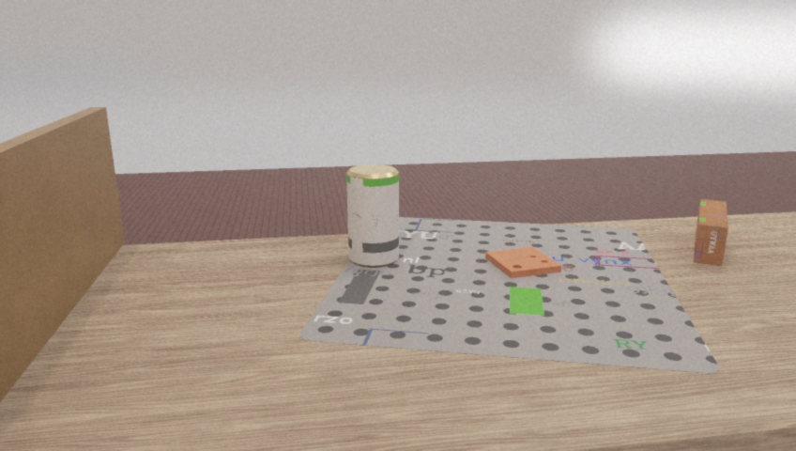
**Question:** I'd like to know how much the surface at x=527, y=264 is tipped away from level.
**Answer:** 1 degree

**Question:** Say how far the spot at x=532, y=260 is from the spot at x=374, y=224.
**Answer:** 21 centimetres

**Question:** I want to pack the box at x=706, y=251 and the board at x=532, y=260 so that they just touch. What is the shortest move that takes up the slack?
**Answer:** 18 centimetres

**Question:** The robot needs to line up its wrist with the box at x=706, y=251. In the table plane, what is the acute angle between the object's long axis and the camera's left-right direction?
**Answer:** 65 degrees

